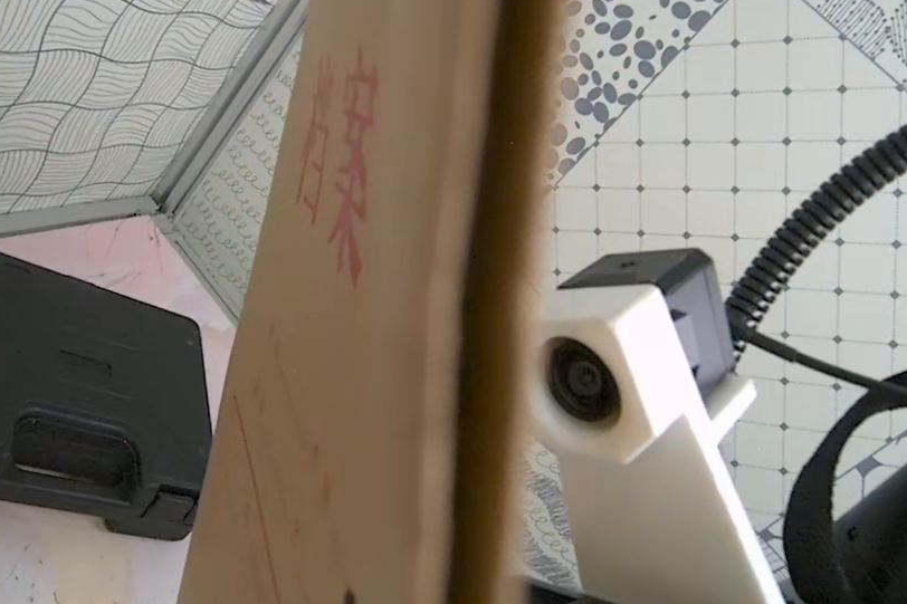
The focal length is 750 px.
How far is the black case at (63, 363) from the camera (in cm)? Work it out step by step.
Real span ≈ 17.9 cm
Edges: (29, 502), (84, 282)
Span in the image = √((84 - 29)² + (502 - 282)²) = 227 px
Depth = focal length × real span / span in the image = 750 × 17.9 / 227 = 59.1 cm
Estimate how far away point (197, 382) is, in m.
0.651
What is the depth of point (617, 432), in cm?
16.0
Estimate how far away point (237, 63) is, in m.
0.869
